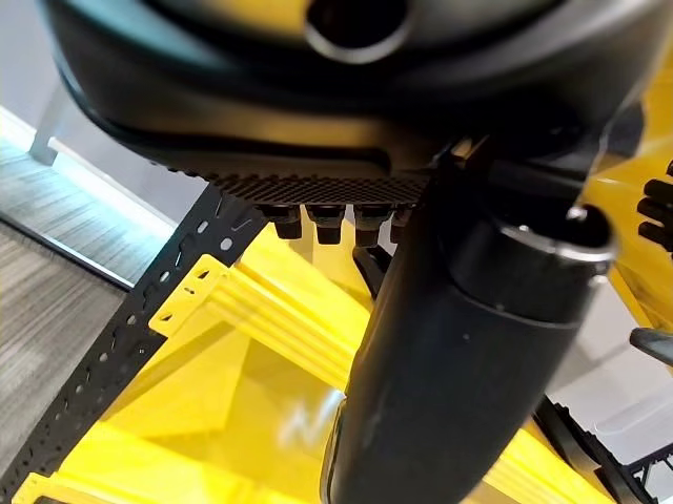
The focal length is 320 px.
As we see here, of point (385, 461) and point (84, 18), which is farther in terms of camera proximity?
point (385, 461)

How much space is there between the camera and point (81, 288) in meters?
0.758

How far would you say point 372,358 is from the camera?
7.7 centimetres

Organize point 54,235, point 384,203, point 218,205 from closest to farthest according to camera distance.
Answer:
1. point 384,203
2. point 218,205
3. point 54,235

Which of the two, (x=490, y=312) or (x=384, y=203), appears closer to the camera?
(x=490, y=312)

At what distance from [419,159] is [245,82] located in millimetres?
32

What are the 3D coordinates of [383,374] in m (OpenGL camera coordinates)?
(0.007, -0.024, -0.074)

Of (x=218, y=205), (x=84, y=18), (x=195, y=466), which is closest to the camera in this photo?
(x=84, y=18)

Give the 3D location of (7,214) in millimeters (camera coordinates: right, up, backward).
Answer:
(-798, 129, -725)

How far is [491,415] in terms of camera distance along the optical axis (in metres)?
0.068

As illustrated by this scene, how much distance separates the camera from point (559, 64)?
0.045 m

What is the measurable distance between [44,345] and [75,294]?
152 millimetres

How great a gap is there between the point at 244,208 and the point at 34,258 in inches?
32.02

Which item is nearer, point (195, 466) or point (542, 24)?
point (542, 24)

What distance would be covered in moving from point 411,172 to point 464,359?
4.0 cm

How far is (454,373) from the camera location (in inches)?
2.63

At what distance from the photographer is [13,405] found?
20.83 inches

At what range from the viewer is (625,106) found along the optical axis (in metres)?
0.051

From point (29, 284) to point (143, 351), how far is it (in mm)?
635

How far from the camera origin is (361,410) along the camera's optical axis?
7.9 cm

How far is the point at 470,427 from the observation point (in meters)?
0.071

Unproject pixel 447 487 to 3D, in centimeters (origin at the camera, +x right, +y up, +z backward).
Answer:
(2.4, -5.4, -7.8)

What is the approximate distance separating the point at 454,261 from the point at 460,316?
0.011 metres
